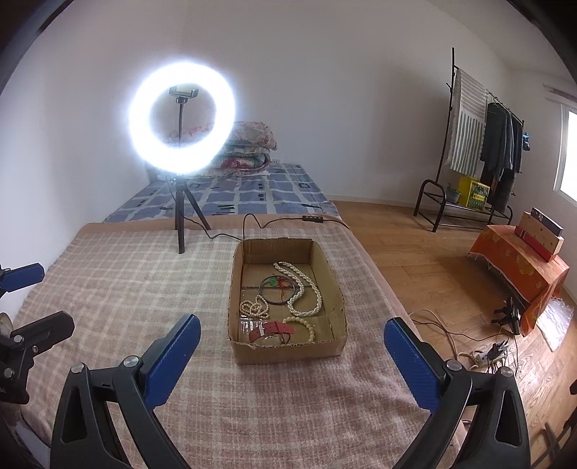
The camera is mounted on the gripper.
Input: Is the spot at column 461, row 191 located more distant from the camera compared to the spot at column 344, row 392?
a. No b. Yes
Output: b. Yes
Input: Depth of the spot at column 175, row 319 from the viewer?
a. 21.7 cm b. 34.7 cm
Output: b. 34.7 cm
Input: I'd like to know which is nearer the camera: the spot at column 303, row 347 or the spot at column 380, row 118.
a. the spot at column 380, row 118 b. the spot at column 303, row 347
Output: b. the spot at column 303, row 347
Input: What's the range from the camera to the spot at column 387, row 77?
a. 130.9 cm b. 63.6 cm
Output: a. 130.9 cm
Input: Along the viewing direction, how far away is the spot at column 273, row 325?
a. 13.6 cm b. 29.0 cm c. 3.0 cm d. 6.4 cm
Output: b. 29.0 cm
Input: Straight-line distance, the spot at column 461, row 191 to the spot at column 387, row 77?
a. 281.4 cm b. 80.9 cm c. 122.6 cm d. 185.7 cm
Output: c. 122.6 cm
